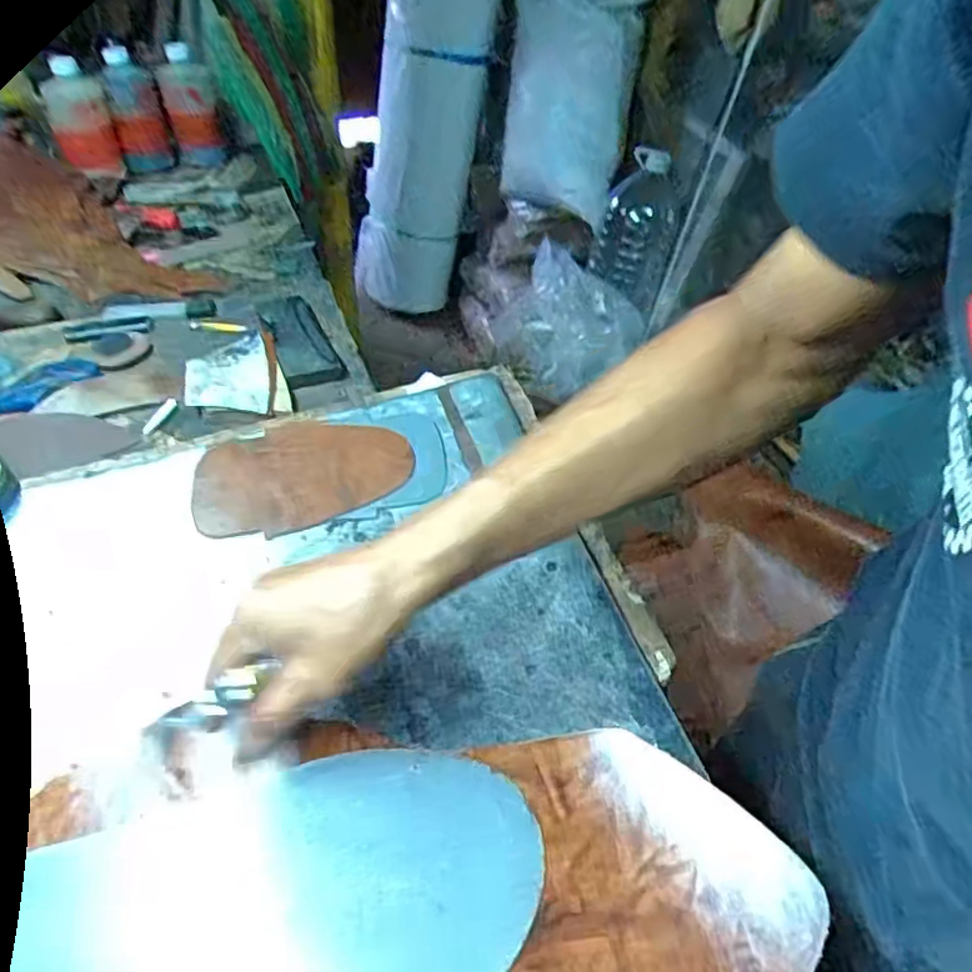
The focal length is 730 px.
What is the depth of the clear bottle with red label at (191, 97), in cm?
101.6
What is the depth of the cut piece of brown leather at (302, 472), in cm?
55.7
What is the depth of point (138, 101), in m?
0.953
